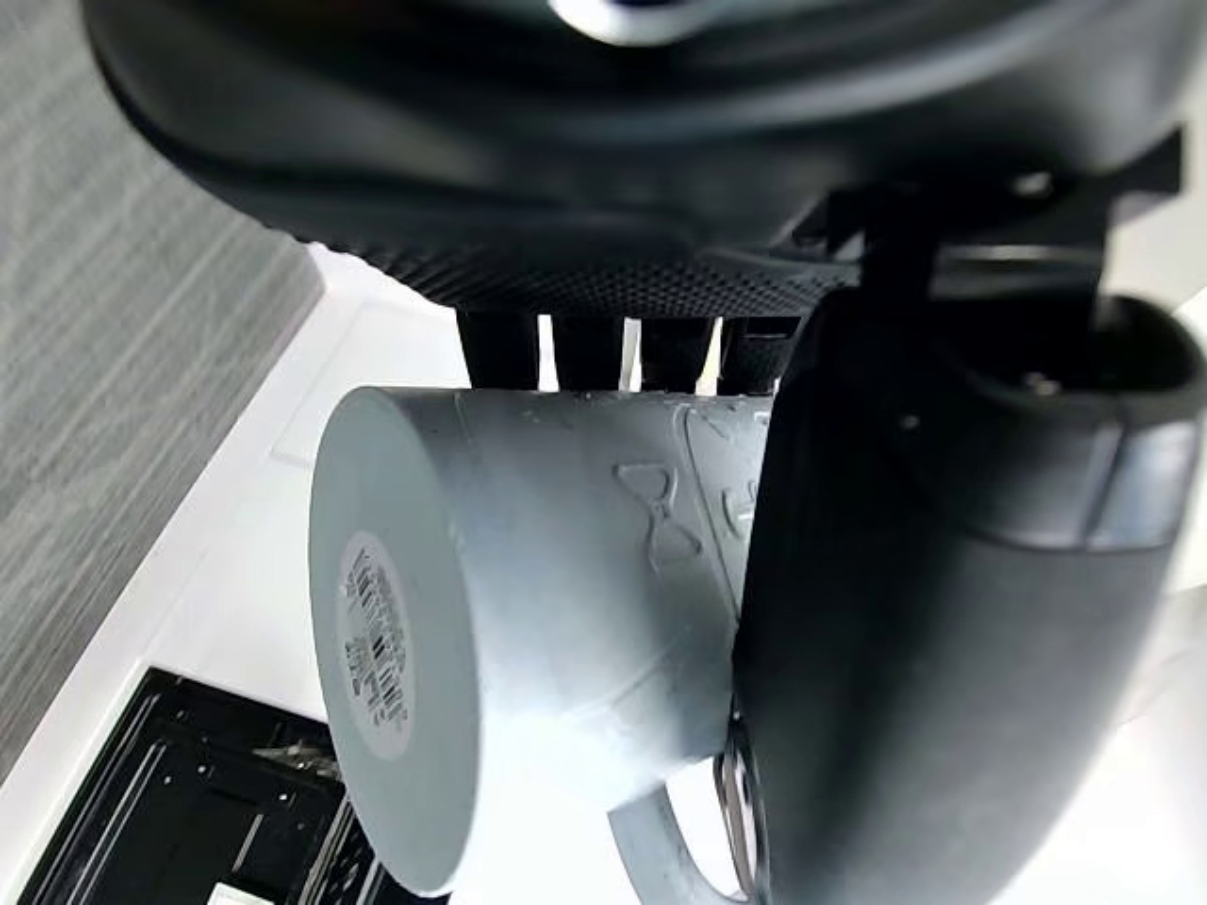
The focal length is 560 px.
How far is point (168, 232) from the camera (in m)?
0.916
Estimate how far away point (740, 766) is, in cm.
7.5
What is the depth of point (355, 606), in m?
0.090
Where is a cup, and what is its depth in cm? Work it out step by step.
Pixel: (530, 557)
Opposite edges: (531, 812), (541, 395)
Span in pixels = √((541 − 531)² + (812 − 395)²) = 417 px
Physical span ≈ 5.4 cm
Depth = focal length × physical span / span in pixels = 560 × 5.4 / 417 = 7.3 cm
